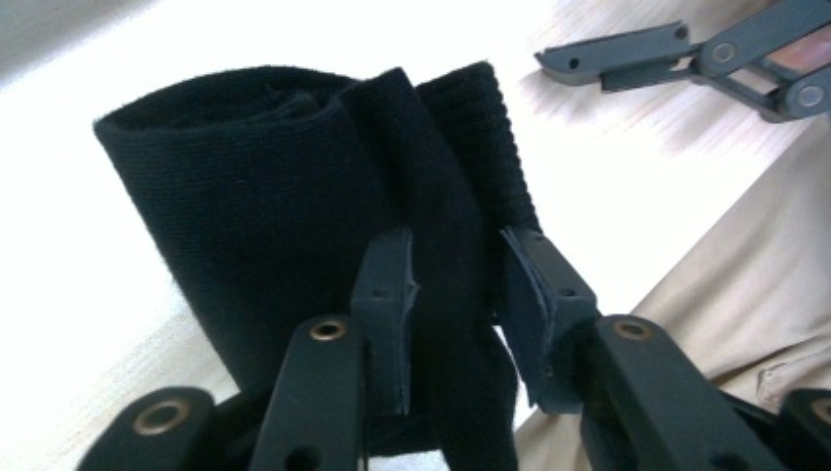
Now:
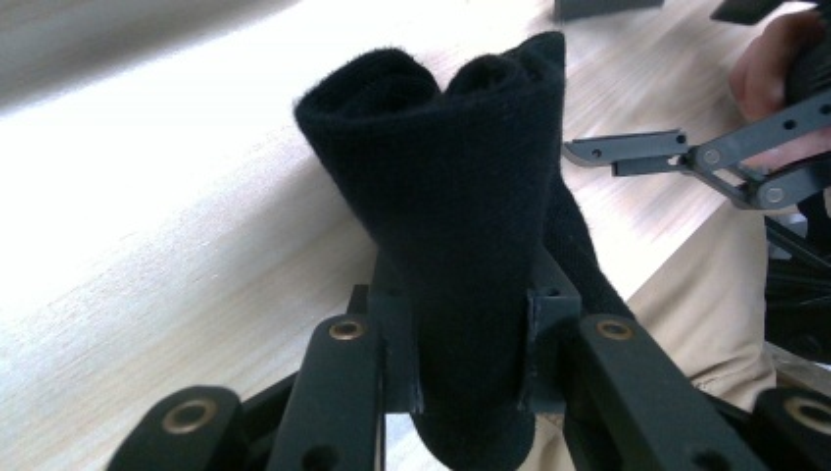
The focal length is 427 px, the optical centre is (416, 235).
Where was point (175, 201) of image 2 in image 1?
[50, 251]
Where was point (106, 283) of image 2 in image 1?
out of view
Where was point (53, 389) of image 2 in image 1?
out of view
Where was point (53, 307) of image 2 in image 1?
out of view
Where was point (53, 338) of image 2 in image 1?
out of view
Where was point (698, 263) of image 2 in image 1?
[755, 232]
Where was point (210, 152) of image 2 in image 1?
[83, 191]
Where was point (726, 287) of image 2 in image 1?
[794, 256]
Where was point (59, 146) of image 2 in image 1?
out of view
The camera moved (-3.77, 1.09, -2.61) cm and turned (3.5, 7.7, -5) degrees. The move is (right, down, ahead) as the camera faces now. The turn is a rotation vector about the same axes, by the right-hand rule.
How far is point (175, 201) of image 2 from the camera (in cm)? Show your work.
Same point in image 1: (50, 251)
Lens distortion: small
Corrected for the turn = (50, 251) rotated by (-3.5, -7.7, 5) degrees = (-65, 242)
Shift in x = -65 - 175 = -240 px
Pixels from centre = -65 - 416 = -481 px
Depth = (focal length × move right - pixels from centre × move ahead) / shift = (427 × (-3.77) - (-481) × (-2.61)) / (-240) = (-1609.79 - 1255.41) / (-240) = -2865.2 / (-240) = 11.9 cm
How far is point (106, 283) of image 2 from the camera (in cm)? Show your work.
Same point in image 1: out of view, so can't triangulate
Depth by eye ≈ 11.2 cm
